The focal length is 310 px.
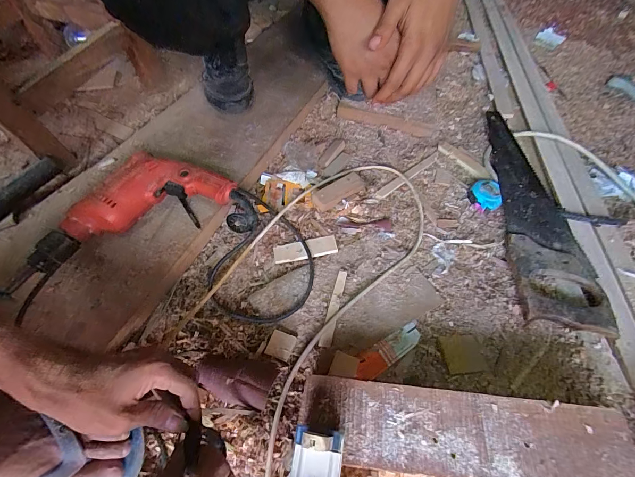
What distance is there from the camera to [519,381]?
43.7 centimetres

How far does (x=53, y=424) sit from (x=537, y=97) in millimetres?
1134

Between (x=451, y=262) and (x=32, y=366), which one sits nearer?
(x=32, y=366)

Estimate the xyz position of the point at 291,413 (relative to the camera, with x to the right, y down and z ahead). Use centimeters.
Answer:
(-3.2, 21.2, 38.1)

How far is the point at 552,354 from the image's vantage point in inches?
17.97

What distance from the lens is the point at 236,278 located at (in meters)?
0.515

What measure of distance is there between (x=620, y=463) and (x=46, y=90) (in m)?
0.992

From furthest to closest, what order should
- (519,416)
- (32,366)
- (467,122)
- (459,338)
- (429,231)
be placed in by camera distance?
(467,122) → (429,231) → (459,338) → (519,416) → (32,366)

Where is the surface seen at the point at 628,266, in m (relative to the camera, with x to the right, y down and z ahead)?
(0.516, 0.047, 0.522)

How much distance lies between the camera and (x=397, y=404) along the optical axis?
1.138 feet

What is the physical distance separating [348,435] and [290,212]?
0.368 m

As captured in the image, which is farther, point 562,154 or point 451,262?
point 562,154

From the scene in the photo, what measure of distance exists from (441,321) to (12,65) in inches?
50.86

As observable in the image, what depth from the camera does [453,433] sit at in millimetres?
329

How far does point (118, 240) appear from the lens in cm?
50.6

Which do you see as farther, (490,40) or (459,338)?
(490,40)

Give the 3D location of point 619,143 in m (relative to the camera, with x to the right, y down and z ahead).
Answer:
(0.726, -0.228, 0.755)

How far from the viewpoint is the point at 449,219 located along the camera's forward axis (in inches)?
23.52

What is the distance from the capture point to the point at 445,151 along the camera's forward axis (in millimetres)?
705

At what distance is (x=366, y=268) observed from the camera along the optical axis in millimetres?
519

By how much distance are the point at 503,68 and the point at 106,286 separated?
1.116 m

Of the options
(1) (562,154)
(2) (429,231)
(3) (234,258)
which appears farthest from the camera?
(1) (562,154)

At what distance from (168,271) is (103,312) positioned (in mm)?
96
